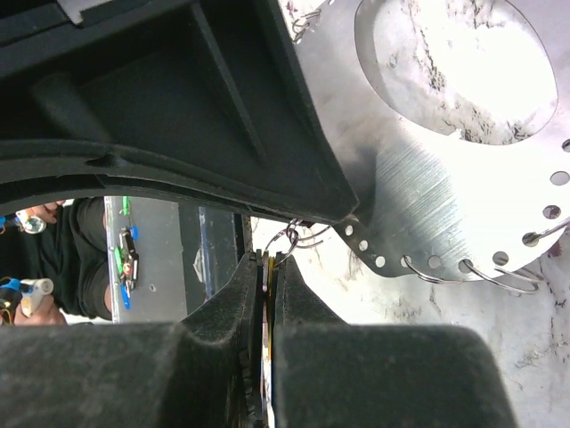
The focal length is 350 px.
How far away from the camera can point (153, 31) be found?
84mm

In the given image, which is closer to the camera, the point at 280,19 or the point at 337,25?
the point at 280,19

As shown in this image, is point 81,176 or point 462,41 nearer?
point 81,176

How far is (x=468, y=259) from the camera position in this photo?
13.2 centimetres

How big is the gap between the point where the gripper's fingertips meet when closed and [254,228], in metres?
0.140

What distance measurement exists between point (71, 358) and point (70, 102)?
0.062 m

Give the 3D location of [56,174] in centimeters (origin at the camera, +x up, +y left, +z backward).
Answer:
(1.0, 5.5, -8.1)

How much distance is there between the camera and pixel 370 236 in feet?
0.512

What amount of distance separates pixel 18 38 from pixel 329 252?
18.0 centimetres

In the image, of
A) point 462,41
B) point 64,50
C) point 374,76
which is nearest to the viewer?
point 64,50

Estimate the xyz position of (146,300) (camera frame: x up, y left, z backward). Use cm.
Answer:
(-13.2, 22.2, -54.5)

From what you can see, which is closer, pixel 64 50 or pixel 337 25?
pixel 64 50

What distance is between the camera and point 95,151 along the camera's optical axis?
0.246ft

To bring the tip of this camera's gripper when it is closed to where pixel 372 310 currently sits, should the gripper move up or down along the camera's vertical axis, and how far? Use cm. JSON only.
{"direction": "down", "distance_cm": 3.2}

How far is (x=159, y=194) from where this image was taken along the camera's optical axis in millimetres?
120

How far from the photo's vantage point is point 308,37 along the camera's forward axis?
0.633 ft

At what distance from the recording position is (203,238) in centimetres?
36.3

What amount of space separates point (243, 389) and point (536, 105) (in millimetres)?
139

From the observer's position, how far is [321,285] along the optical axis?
0.225 m

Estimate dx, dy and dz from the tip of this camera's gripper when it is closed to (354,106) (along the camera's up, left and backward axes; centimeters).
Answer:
(7.3, -3.8, -2.0)

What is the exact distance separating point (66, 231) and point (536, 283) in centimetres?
115.4

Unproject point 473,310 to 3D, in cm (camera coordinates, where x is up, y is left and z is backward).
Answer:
(-4.0, -8.0, -14.9)

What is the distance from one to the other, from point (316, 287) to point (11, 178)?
18.0 centimetres

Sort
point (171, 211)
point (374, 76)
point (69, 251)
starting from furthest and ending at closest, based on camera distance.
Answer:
1. point (69, 251)
2. point (171, 211)
3. point (374, 76)

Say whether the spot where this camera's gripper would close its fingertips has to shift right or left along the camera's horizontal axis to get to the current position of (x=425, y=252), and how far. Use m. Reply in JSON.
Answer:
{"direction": "right", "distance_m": 0.062}

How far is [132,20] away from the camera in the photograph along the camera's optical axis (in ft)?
0.251

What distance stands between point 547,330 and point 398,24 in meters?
0.149
